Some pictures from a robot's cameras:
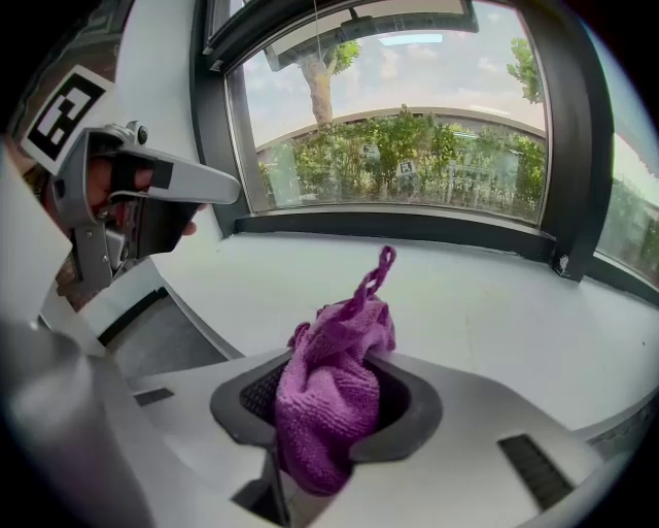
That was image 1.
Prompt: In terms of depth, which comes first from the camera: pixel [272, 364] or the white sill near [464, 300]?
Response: Pixel [272, 364].

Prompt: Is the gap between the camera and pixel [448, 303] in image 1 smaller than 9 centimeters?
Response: No.

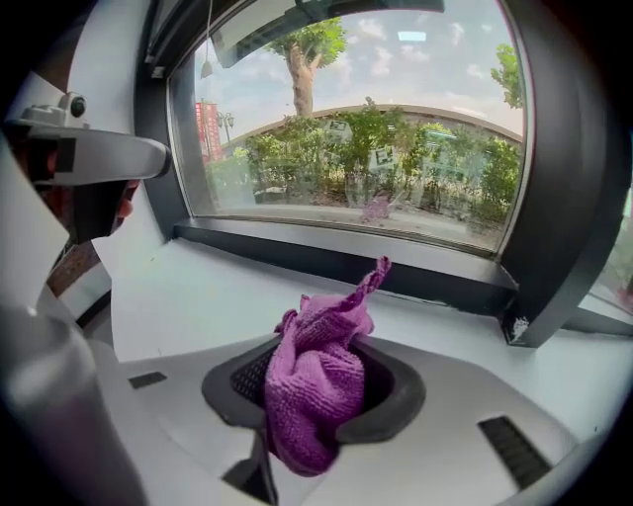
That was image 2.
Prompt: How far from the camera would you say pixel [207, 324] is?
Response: About 17 centimeters.

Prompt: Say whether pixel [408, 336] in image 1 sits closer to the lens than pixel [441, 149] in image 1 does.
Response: Yes.

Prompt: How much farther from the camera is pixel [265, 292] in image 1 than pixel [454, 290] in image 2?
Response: 7 centimeters.

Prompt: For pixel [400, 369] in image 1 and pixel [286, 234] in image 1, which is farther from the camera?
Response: Pixel [286, 234] in image 1.

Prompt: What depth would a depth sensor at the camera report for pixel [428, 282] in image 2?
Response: About 15 centimeters.

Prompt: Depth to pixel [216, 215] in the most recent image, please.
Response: About 41 centimeters.

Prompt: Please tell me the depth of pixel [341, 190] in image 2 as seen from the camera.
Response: About 23 centimeters.

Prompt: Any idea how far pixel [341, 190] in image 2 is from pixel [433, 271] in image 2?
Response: About 18 centimeters.

